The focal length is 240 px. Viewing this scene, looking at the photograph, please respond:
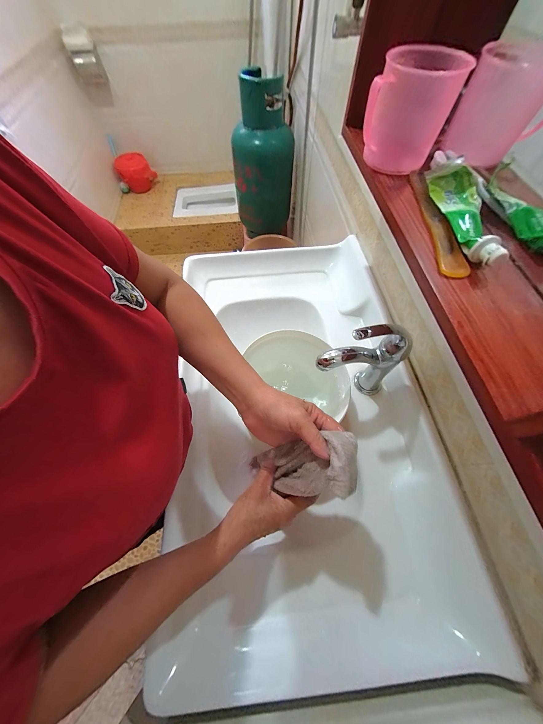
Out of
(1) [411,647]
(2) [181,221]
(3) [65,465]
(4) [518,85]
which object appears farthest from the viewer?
(2) [181,221]

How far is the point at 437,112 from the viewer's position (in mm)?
269

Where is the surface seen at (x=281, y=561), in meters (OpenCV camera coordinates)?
(0.017, 0.326, 0.386)

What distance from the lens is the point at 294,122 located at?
1199 mm

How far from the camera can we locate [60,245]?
0.170 metres

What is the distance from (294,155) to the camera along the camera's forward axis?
122.7 cm

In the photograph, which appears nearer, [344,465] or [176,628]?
[344,465]

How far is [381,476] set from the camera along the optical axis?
44.5 cm

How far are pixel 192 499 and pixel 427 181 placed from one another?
0.578 meters

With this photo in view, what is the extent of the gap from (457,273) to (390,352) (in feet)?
0.498

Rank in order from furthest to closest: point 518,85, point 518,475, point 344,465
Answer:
point 518,85 → point 344,465 → point 518,475

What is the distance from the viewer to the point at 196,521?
38.6 cm

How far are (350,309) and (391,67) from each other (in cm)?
38.9

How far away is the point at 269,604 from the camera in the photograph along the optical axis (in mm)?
353

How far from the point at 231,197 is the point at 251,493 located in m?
2.293

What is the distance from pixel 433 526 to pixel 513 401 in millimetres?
317

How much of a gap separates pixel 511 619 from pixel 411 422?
0.263 m

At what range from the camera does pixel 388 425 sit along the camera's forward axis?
47.6 cm

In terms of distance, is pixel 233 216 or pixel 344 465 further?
pixel 233 216

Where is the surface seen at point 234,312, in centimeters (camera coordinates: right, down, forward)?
(-10.1, -13.7, 64.8)

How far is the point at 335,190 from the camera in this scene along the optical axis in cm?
73.2

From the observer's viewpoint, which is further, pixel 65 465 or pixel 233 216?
pixel 233 216

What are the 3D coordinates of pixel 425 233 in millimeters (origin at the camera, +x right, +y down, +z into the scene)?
(174, -146, 266)
